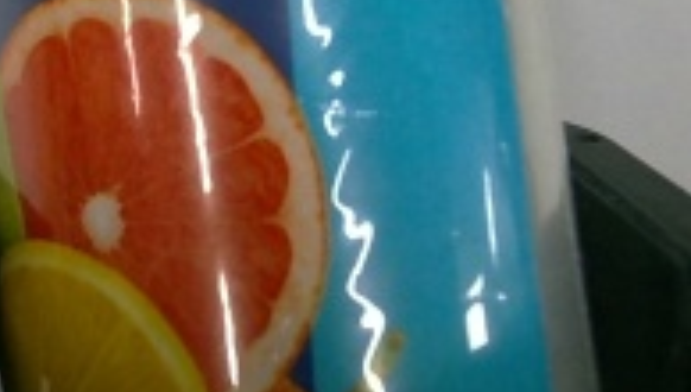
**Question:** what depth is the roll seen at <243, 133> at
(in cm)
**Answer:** 5.8

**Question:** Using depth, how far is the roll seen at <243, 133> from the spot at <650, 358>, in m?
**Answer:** 0.047

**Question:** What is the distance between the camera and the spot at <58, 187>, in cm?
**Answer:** 6.0

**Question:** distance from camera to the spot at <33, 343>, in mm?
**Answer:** 63

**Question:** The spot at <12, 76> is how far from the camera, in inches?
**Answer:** 2.4

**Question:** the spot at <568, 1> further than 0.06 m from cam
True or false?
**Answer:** True.

